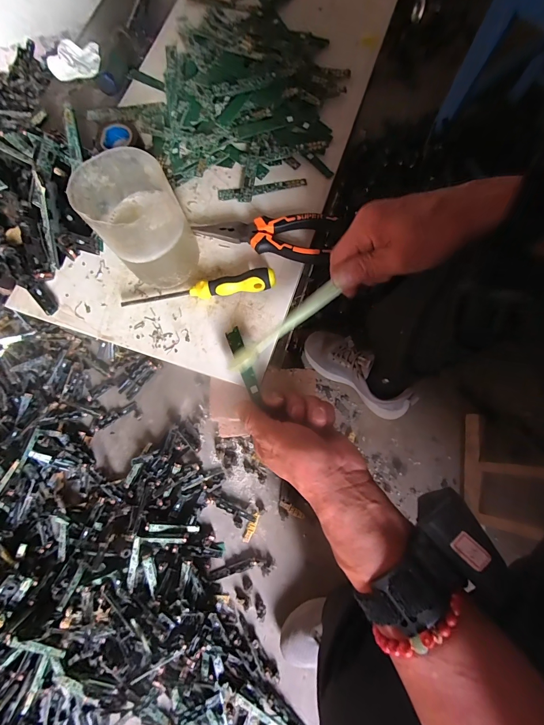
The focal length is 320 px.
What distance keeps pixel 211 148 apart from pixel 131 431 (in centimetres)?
60.3

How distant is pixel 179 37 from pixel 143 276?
35.7 cm

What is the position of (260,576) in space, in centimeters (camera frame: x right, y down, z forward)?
(-2.2, 42.6, 64.0)

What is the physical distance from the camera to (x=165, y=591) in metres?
0.593

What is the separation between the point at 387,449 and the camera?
0.690 metres

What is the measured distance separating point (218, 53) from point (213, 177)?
0.530ft

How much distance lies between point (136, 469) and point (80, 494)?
128mm

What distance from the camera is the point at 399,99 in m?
0.855

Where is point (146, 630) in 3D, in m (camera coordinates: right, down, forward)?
(-0.223, 0.475, 0.570)

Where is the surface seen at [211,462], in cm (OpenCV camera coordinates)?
(-13.3, 22.1, 71.0)

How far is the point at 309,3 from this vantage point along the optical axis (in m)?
0.419

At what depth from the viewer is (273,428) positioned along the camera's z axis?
258 mm

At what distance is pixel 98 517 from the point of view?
66.9 cm

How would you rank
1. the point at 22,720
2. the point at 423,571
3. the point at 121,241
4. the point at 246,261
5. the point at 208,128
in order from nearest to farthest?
the point at 423,571 < the point at 121,241 < the point at 246,261 < the point at 208,128 < the point at 22,720

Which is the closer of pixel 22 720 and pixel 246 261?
pixel 246 261

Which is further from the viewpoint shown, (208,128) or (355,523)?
(208,128)

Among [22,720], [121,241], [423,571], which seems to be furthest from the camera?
[22,720]

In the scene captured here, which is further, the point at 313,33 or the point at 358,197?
the point at 358,197

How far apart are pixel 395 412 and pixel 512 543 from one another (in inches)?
12.47

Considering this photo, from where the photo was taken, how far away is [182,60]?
405mm

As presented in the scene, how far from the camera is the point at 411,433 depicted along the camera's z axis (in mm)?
688

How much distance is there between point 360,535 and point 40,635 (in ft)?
2.298

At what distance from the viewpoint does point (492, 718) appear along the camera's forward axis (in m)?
0.177
